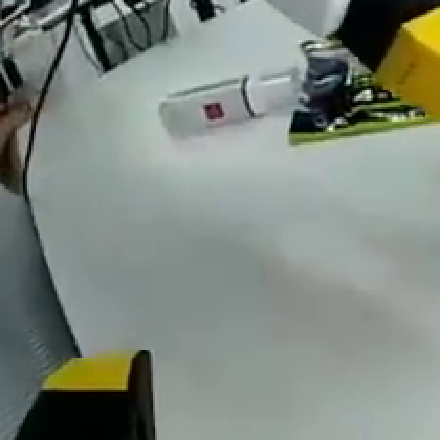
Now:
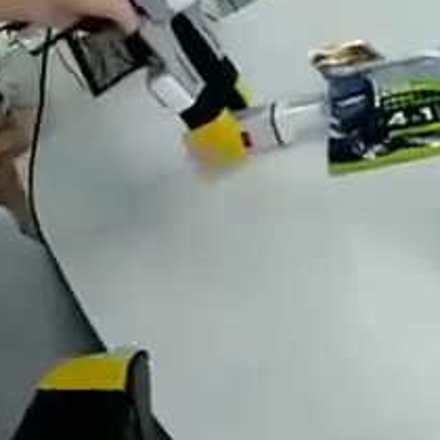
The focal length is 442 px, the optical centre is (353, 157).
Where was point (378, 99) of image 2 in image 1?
[350, 78]
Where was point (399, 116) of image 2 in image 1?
[366, 93]
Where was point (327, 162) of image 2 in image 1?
[289, 132]
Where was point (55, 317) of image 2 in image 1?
[20, 266]
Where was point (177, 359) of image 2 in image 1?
[110, 301]
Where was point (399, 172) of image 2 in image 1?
[355, 145]
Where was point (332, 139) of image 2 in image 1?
[297, 112]
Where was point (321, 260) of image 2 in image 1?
[260, 220]
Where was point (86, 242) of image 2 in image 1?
[62, 198]
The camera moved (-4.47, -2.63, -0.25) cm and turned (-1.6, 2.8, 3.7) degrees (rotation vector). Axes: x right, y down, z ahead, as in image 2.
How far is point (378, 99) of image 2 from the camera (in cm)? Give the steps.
Same point in image 1: (350, 78)
Lens distortion: small
Corrected for the turn = (350, 78) rotated by (1.6, -2.8, -3.7) degrees = (323, 66)
Shift in x = 323 - 378 = -55 px
Pixels from centre = 323 - 353 = -30 px
Depth = (focal length · move right - pixels from centre · move ahead) / shift = (442 · (-4.47) - (-30) · (-0.25)) / (-55) = (-1975.74 - 7.5) / (-55) = -1983.24 / (-55) = 36.1 cm
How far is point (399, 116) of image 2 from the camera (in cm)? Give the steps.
Same point in image 1: (366, 93)
Lens distortion: small
Corrected for the turn = (366, 93) rotated by (1.6, -2.8, -3.7) degrees = (340, 80)
Shift in x = 340 - 399 = -59 px
Pixels from centre = 340 - 353 = -13 px
Depth = (focal length · move right - pixels from centre · move ahead) / shift = (442 · (-4.47) - (-13) · (-0.25)) / (-59) = (-1975.74 - 3.25) / (-59) = -1978.99 / (-59) = 33.5 cm
